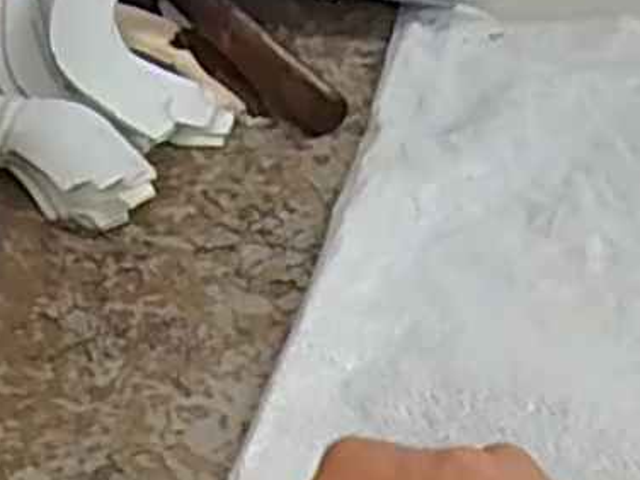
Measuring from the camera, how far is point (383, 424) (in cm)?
43.0

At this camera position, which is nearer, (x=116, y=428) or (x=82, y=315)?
(x=116, y=428)

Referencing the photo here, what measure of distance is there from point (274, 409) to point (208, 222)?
4.84 inches

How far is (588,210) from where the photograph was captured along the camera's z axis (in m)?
0.54

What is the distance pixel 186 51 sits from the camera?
0.62m

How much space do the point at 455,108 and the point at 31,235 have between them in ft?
0.74

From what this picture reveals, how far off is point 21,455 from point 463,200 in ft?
0.77

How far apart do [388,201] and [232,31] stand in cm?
14.6

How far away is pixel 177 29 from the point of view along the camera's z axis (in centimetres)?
63.4

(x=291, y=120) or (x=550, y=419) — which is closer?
(x=550, y=419)

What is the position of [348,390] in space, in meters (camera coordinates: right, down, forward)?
(0.011, 0.059, 0.442)

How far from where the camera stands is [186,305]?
482mm

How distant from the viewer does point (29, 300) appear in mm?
481

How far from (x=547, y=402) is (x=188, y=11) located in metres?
0.30

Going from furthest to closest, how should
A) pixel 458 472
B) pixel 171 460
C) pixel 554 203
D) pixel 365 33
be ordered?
pixel 365 33
pixel 554 203
pixel 171 460
pixel 458 472

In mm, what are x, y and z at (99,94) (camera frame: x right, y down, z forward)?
(-105, -69, 545)

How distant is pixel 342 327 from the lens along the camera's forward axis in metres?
0.46

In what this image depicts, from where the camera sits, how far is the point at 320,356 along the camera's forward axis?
1.481 ft

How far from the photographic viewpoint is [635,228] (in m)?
0.53

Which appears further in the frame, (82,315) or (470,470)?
(82,315)

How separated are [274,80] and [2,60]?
13.9cm

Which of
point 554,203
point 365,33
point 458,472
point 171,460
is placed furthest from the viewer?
point 365,33

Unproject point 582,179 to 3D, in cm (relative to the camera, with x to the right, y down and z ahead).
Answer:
(12.7, -2.9, 55.9)
